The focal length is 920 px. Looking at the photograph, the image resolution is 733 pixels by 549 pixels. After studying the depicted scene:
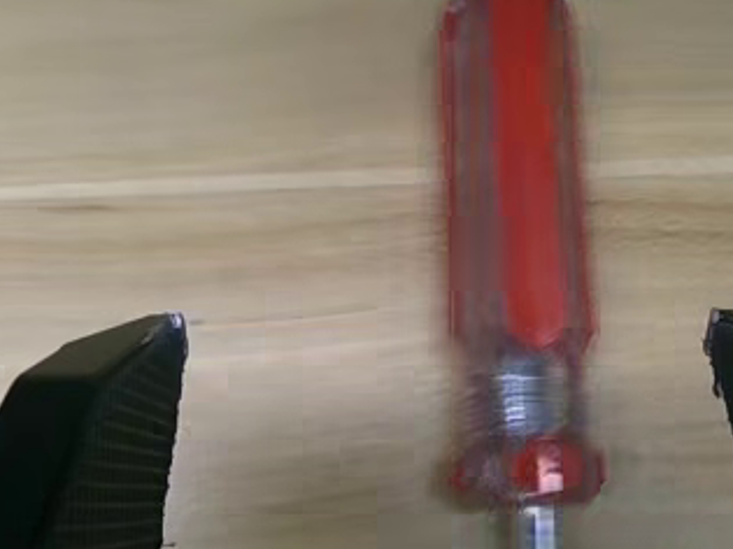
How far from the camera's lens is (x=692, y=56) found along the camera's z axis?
0.589 ft

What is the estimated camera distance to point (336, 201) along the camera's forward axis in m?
0.172

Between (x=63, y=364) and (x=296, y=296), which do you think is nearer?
(x=63, y=364)

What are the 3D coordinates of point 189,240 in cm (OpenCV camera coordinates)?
(-3.3, -0.6, 17.2)

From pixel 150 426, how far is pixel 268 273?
0.264 ft

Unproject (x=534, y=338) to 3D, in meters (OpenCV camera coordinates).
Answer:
(0.027, 0.010, 0.149)

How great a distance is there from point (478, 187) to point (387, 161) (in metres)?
0.023

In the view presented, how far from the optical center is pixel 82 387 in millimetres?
77

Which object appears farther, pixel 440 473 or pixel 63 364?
pixel 440 473

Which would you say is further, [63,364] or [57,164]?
[57,164]

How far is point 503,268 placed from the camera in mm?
152

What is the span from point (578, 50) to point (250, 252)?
0.076 meters

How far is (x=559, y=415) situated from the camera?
5.88 inches

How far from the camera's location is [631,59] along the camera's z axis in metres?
0.179

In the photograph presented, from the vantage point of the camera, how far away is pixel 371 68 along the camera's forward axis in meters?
0.180

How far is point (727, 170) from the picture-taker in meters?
0.173

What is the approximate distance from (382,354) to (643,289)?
49 mm

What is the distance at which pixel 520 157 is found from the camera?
0.514ft

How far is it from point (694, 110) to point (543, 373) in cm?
6.5

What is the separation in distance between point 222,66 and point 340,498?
86mm

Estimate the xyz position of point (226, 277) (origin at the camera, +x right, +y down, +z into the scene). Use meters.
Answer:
(-0.026, 0.001, 0.169)
